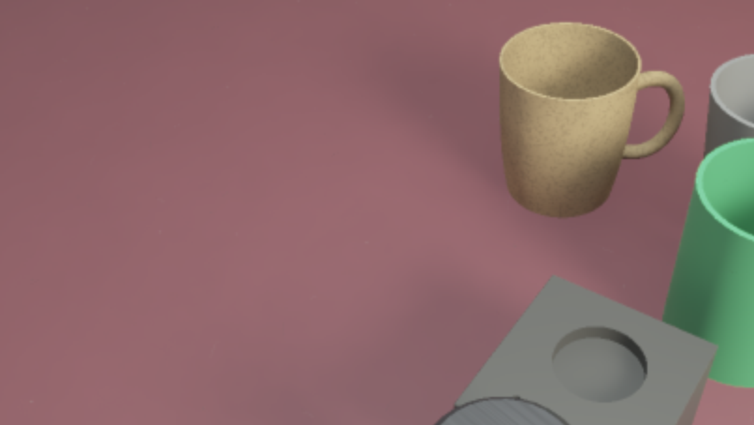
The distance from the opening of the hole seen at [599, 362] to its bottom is 0.9 cm.
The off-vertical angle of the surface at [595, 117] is 1 deg.
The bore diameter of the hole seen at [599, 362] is 4.6 cm.
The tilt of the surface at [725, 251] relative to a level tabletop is 90 deg.
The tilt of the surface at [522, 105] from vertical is 1 deg.
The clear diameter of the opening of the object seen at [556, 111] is 8.5 cm.
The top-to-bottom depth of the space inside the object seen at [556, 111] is 9.5 cm.
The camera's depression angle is 42 deg.
